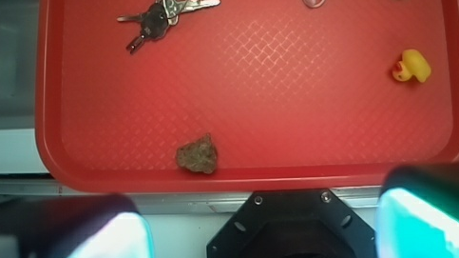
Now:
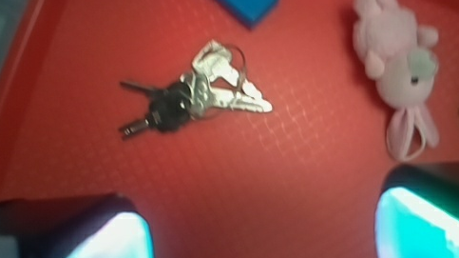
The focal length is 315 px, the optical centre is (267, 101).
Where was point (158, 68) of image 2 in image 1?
[138, 2]
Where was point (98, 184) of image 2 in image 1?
[124, 86]
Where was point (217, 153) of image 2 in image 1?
[193, 41]
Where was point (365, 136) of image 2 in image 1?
[287, 0]
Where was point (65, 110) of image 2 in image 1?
[87, 49]
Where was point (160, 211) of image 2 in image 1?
[169, 89]
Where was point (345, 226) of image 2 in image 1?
[291, 60]
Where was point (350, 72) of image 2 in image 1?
out of view
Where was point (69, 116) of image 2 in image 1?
[91, 51]
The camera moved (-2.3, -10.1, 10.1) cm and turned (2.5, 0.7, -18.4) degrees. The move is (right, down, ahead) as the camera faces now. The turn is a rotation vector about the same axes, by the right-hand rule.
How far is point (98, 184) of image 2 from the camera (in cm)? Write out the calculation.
Same point in image 1: (124, 86)
Lens distortion: small
Corrected for the turn = (124, 86) rotated by (-2.5, -0.7, 18.4) degrees = (130, 54)
Shift in y = 54 - 184 = -130 px
Pixels from centre = 54 - 101 = -47 px
Depth = (focal length * move down - pixels from centre * move ahead) / shift = (315 * (-10.1) - (-47) * 10.1) / (-130) = (-3181.5 - (-474.7)) / (-130) = -2706.8 / (-130) = 20.8 cm
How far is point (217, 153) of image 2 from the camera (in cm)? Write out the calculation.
Same point in image 1: (193, 41)
Lens distortion: small
Corrected for the turn = (193, 41) rotated by (-2.5, -0.7, 18.4) degrees = (210, 34)
Shift in y = 34 - 153 = -119 px
Pixels from centre = 34 - 101 = -67 px
Depth = (focal length * move down - pixels from centre * move ahead) / shift = (315 * (-10.1) - (-67) * 10.1) / (-119) = (-3181.5 - (-676.7)) / (-119) = -2504.8 / (-119) = 21.0 cm
